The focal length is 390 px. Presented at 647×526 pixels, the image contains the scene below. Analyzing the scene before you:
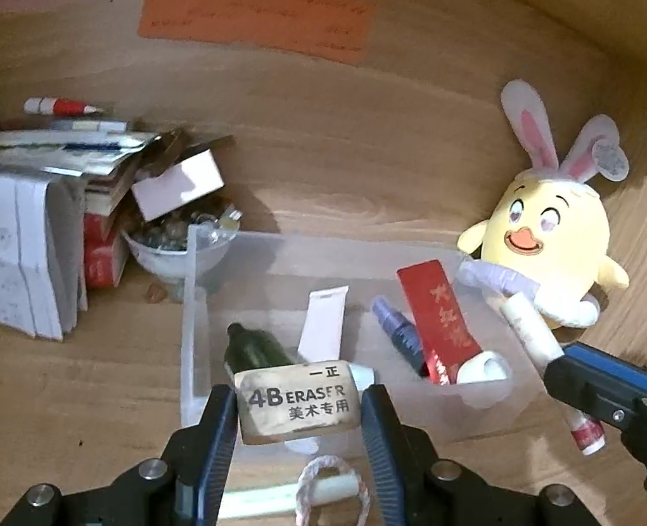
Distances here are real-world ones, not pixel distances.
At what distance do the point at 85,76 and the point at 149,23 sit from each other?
0.254ft

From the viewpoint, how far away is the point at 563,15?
0.320m

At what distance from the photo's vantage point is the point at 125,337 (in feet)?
0.903

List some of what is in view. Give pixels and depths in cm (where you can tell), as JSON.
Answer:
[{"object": "purple marker", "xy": [400, 332], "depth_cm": 32.1}, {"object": "wooden tabletop", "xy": [48, 396], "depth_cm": 20.8}, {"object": "pale tube", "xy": [267, 500], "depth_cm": 18.4}, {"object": "red packet", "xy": [435, 320], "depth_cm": 29.7}, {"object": "white lip-balm stick", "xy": [539, 339], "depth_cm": 14.9}, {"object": "pink-and-white braided ring", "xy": [331, 507]}]

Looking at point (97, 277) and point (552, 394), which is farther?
point (97, 277)

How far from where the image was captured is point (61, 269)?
235 millimetres

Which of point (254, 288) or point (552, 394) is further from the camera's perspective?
point (254, 288)

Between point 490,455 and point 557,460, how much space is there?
7.6cm

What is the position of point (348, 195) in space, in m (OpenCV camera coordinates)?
(0.027, -0.074, 0.423)

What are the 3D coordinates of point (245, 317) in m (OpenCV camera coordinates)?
(-0.067, 0.046, 0.327)

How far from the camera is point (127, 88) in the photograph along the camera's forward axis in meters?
0.306

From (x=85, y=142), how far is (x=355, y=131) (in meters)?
0.257

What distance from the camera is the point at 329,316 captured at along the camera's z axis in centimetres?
30.4

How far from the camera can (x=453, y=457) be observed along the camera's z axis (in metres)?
0.251

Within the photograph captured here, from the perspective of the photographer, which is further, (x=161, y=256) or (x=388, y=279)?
(x=388, y=279)

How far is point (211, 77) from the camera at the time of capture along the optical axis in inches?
12.70

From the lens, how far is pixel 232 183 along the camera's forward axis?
38.6 cm

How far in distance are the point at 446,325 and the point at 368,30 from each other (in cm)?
28.0
